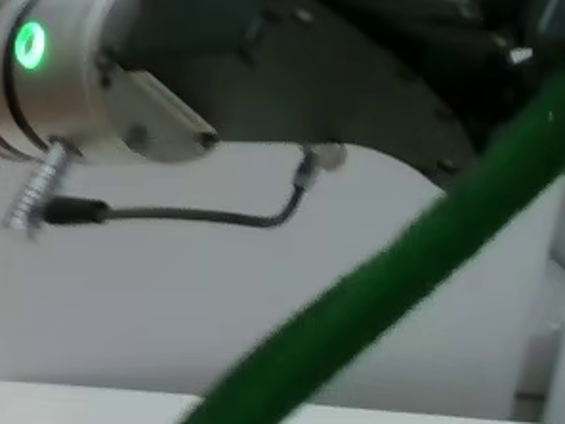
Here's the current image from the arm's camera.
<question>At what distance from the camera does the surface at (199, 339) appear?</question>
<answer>approx. 0.773 m</answer>
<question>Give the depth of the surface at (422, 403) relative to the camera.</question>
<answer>approx. 0.829 m</answer>
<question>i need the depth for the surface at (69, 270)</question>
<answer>approx. 0.741 m</answer>
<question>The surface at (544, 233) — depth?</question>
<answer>approx. 0.810 m</answer>
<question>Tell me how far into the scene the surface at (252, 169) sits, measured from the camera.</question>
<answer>approx. 0.751 m</answer>
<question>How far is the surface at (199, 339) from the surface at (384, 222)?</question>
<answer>approx. 0.147 m</answer>
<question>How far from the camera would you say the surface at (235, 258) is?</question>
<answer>approx. 0.764 m</answer>
